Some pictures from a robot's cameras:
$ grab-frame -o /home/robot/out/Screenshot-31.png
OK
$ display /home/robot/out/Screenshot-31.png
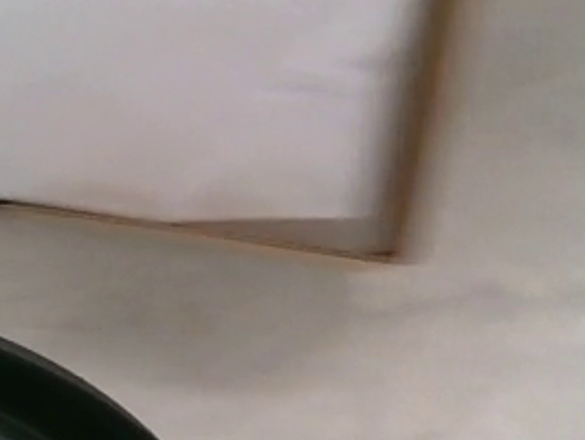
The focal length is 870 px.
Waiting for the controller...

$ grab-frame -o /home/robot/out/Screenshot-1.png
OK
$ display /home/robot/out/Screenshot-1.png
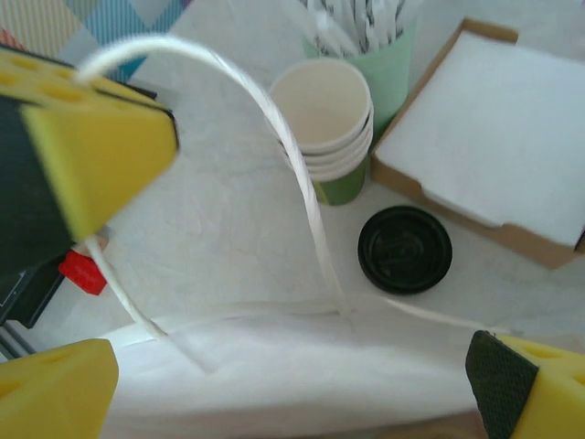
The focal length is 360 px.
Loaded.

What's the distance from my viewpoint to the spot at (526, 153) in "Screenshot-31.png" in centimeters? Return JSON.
{"result_cm": 18.1}
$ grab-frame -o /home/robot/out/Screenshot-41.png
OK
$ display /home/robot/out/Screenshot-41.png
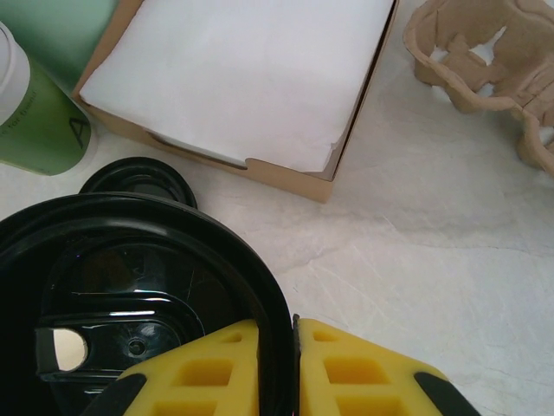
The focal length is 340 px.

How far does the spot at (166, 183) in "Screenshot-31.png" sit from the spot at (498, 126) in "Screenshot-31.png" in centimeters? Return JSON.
{"result_cm": 7.8}
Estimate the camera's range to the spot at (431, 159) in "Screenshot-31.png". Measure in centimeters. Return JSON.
{"result_cm": 18.0}
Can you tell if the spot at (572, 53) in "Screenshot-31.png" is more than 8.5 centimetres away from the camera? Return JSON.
{"result": true}
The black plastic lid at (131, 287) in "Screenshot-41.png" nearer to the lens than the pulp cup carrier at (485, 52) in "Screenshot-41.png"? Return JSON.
{"result": true}
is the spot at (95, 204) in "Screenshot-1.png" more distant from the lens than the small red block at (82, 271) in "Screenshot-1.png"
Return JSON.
{"result": false}
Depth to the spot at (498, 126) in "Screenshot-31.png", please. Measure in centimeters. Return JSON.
{"result_cm": 18.2}
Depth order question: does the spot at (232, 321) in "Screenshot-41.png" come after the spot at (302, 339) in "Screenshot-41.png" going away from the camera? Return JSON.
{"result": true}
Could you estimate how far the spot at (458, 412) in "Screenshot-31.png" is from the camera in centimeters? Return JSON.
{"result_cm": 17.7}
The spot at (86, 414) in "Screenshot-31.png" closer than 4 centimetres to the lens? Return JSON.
{"result": false}
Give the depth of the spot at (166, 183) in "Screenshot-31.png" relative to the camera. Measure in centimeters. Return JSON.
{"result_cm": 13.3}
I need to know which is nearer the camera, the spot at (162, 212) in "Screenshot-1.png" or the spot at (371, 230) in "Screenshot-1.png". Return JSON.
{"result": "spot at (371, 230) in \"Screenshot-1.png\""}
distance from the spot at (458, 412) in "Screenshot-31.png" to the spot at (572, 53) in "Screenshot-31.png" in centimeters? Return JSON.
{"result_cm": 7.5}
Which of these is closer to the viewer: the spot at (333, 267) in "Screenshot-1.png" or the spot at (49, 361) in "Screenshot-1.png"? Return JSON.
{"result": "spot at (49, 361) in \"Screenshot-1.png\""}
